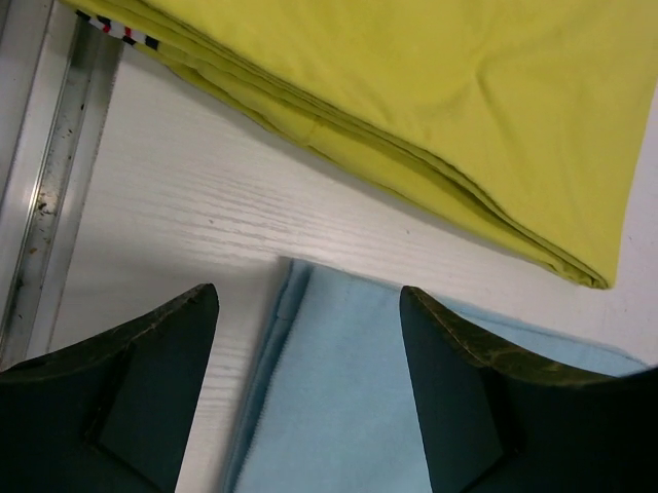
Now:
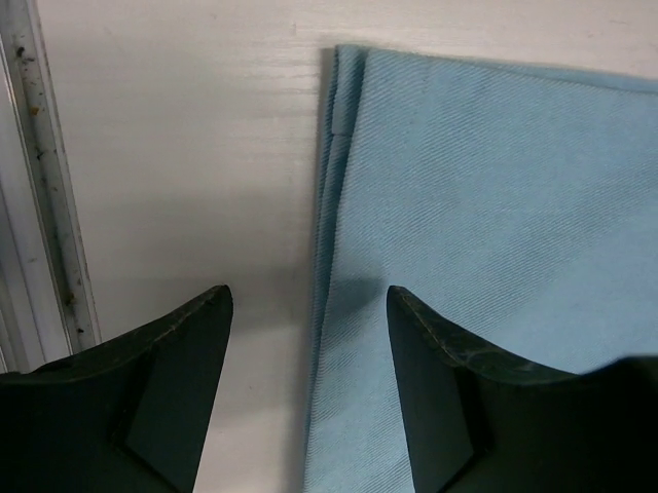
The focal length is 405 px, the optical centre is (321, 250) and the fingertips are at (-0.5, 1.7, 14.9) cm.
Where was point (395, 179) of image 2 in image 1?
[318, 358]
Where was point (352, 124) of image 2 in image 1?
[294, 314]
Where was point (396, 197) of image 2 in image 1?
[316, 371]
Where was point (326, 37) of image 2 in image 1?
[285, 250]
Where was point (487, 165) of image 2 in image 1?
[383, 357]
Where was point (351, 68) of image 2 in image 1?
[299, 276]
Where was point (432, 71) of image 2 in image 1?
[353, 286]
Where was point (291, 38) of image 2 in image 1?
[260, 244]
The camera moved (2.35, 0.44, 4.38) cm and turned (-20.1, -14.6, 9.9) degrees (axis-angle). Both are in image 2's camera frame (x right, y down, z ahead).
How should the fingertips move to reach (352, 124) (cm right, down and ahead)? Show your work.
Match in image 1: (294, 314)
Lens distortion: small
Corrected for the turn = (294, 314) rotated by (20.1, 14.6, -9.9) degrees = (398, 165)
Disparity in x = 398 − 352 = 46 px
Pixels from centre = 398 − 321 = 77 px
Depth = (focal length × move right − pixels from centre × move ahead) / disparity = (405 × 2.35 − 77 × 4.38) / 46 = (951.75 − 337.26) / 46 = 614.49 / 46 = 13.4 cm
Right of the camera = (x − centre x) × depth / focal length = (352 − 321) × 13.4 / 405 = 1.0 cm
Down from the camera = (y − centre y) × depth / focal length = (124 − 250) × 13.4 / 405 = -4.2 cm
From the fingertips = (right, down, depth) − fingertips = (1.0, -4.2, 13.4) − (-0.5, 1.7, 14.9) = (1.5, -5.9, -1.5) cm
Between the fingers? no
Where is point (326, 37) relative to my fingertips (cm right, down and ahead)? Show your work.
Match in image 1: (285, 250)
Lens distortion: small
Corrected for the turn = (285, 250) rotated by (20.1, 14.6, -9.9) degrees = (378, 98)
Disparity in y = 98 − 37 = 61 px
Pixels from centre = 98 − 250 = -152 px
Depth = (focal length × move down − pixels from centre × move ahead) / disparity = (405 × 0.44 − (-152) × 4.38) / 61 = (178.2 − (-665.76)) / 61 = 843.96 / 61 = 13.8 cm
Right of the camera = (x − centre x) × depth / focal length = (326 − 321) × 13.8 / 405 = 0.2 cm
Down from the camera = (y − centre y) × depth / focal length = (37 − 250) × 13.8 / 405 = -7.3 cm
From the fingertips = (right, down, depth) − fingertips = (0.2, -7.3, 13.8) − (-0.5, 1.7, 14.9) = (0.7, -9.0, -1.1) cm
Between the fingers? no
